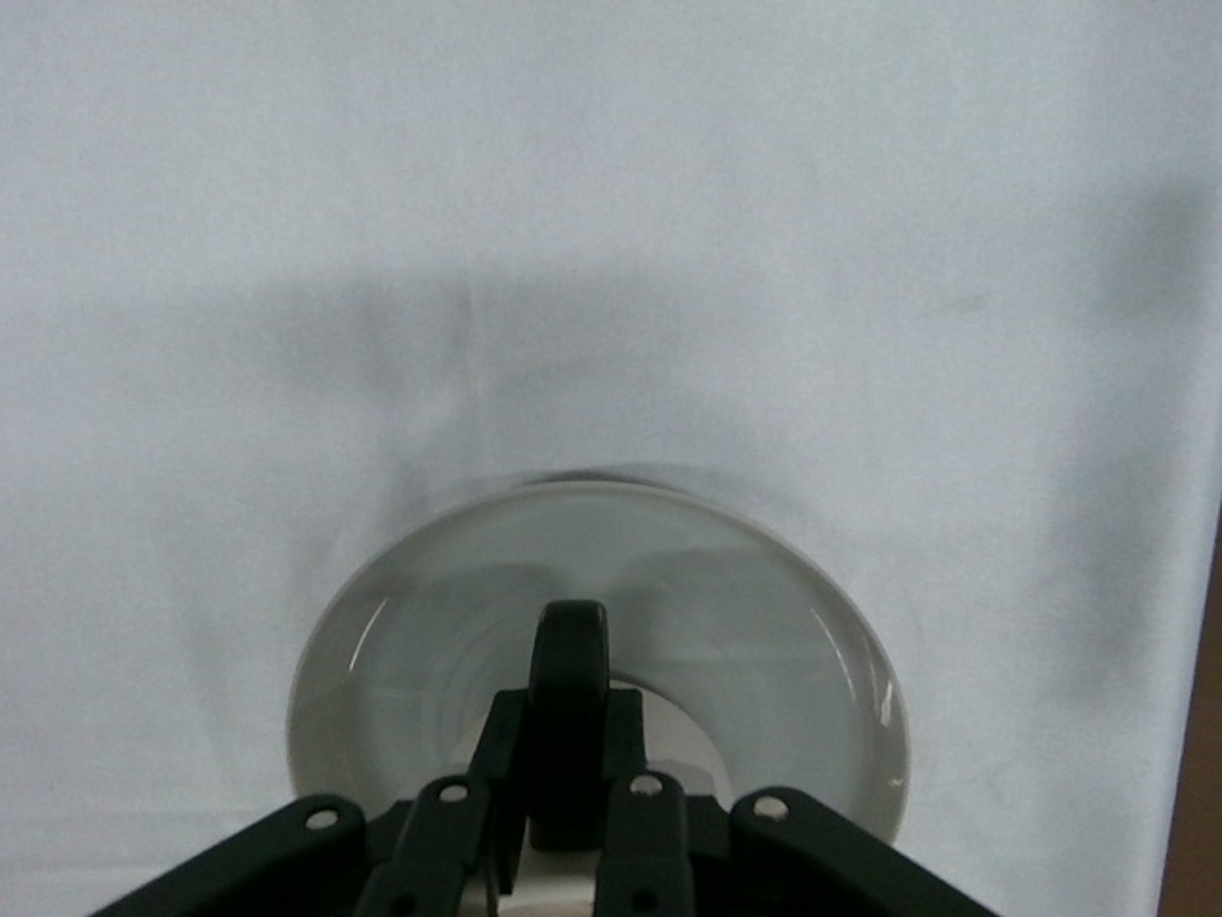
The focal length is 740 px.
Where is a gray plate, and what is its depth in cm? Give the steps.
Pixel: (732, 625)
Endpoints: (312, 638), (888, 666)
Apparent size = sqrt((888 - 312)**2 + (666 - 638)**2) = 577 px
Actual size ~ 17.1 cm
Depth = focal length * actual size / apparent size = 740 * 17.1 / 577 = 21.9 cm
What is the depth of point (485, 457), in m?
0.21
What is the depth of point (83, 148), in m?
0.20
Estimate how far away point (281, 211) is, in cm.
19.8
